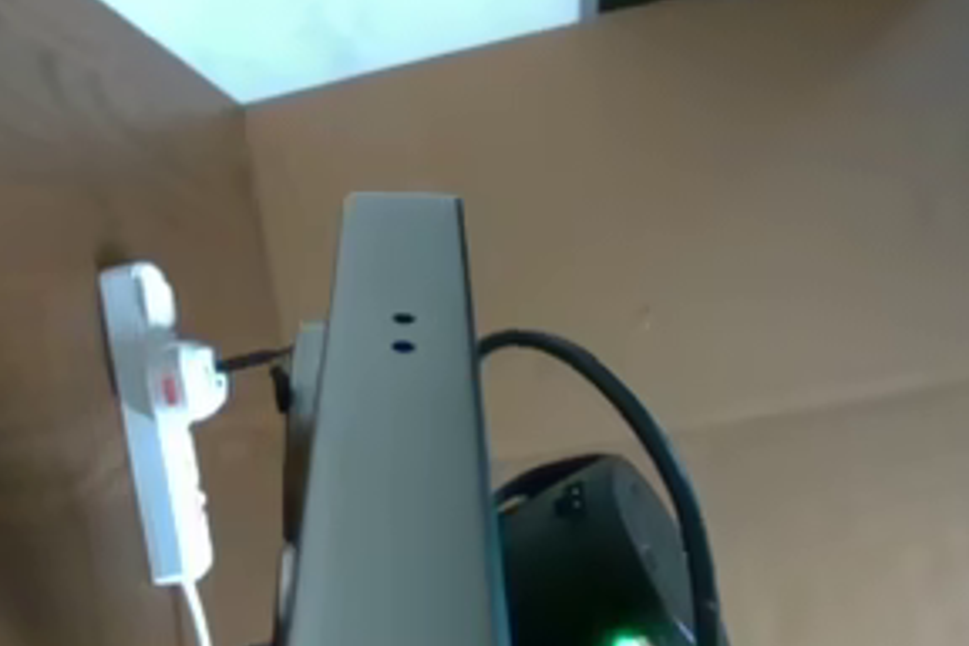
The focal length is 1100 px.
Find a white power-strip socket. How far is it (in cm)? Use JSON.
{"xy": [173, 388], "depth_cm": 68.2}
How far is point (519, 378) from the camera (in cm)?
104.4
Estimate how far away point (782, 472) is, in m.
1.01
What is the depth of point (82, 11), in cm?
76.9
